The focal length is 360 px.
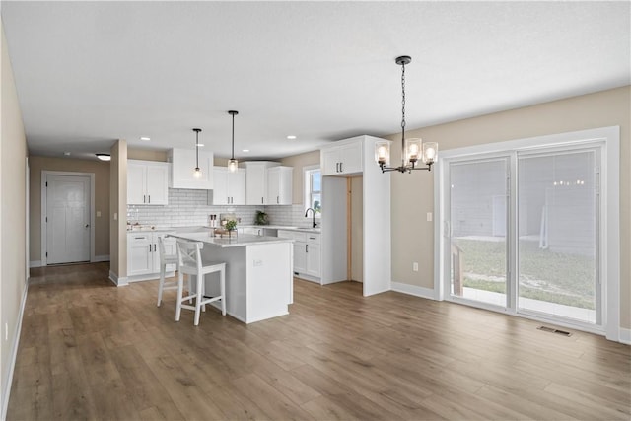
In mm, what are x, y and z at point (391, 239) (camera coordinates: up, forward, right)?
(-448, 5707, 1197)

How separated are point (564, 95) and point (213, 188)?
612cm

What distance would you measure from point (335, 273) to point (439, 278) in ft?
6.32

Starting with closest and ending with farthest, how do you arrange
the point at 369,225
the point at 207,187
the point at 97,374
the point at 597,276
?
the point at 97,374, the point at 597,276, the point at 369,225, the point at 207,187

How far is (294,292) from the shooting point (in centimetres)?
560

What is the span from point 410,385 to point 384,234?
312 centimetres

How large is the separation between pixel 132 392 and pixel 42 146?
612cm

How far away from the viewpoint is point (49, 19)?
2.25m

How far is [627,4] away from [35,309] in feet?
21.3

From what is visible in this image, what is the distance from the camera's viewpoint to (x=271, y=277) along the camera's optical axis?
171 inches

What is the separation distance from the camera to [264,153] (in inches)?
298

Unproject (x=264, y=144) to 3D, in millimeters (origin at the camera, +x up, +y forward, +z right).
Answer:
(1185, 6535, -911)

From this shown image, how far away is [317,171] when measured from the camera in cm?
741

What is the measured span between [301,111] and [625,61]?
3.05 metres

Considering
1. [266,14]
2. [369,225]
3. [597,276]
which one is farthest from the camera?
[369,225]

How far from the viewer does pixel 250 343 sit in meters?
3.50

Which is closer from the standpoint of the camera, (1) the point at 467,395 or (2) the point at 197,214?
(1) the point at 467,395

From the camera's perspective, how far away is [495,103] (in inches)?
159

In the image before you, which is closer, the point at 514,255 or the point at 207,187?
the point at 514,255

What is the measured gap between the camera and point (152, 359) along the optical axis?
3141 mm

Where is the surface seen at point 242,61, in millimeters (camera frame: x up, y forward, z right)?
(1186, 2902, -585)

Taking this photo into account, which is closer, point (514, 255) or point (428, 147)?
point (428, 147)

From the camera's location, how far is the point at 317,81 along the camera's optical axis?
335 centimetres
